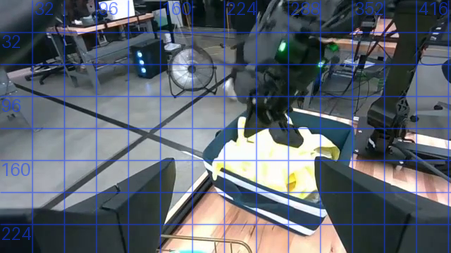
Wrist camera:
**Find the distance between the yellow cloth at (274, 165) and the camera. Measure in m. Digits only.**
0.482

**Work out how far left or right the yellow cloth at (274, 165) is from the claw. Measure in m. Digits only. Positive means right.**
0.089

